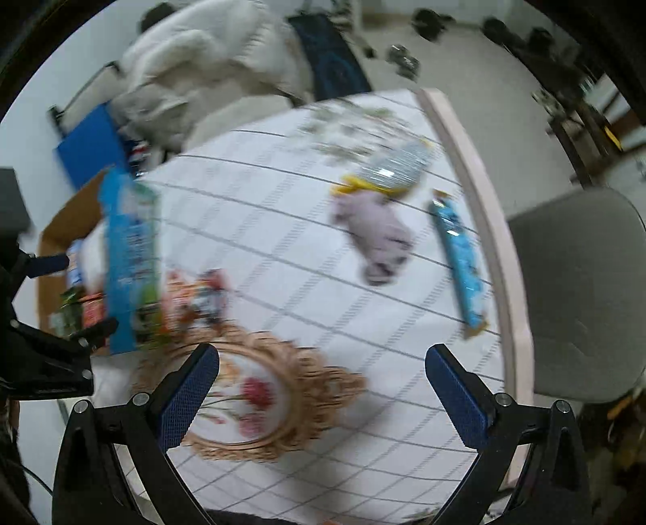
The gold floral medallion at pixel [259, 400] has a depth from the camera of 28 centimeters.
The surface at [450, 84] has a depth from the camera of 102 centimeters.
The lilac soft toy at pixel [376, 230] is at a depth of 27 centimeters.
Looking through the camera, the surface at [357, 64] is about 97 centimeters away.
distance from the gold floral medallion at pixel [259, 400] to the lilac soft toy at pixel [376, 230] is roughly 25 centimeters
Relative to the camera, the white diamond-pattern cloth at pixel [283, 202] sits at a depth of 30 centimeters.
